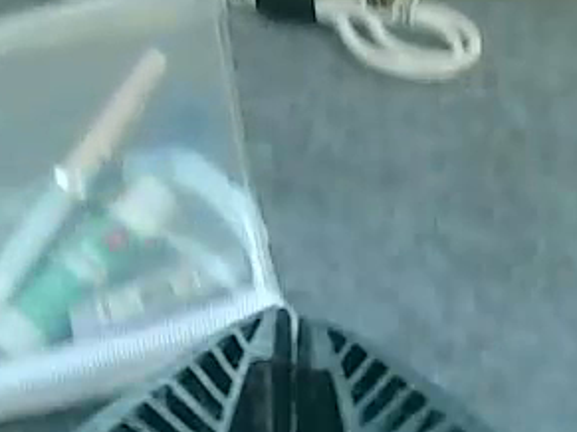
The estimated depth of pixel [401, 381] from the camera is 11.1 centimetres.
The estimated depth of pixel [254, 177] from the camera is 36.5 centimetres.
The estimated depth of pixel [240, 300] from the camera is 29.3 centimetres.
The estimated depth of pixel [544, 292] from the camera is 30.9 centimetres.
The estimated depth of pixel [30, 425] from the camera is 29.9 centimetres.
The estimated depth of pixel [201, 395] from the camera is 11.4 centimetres.
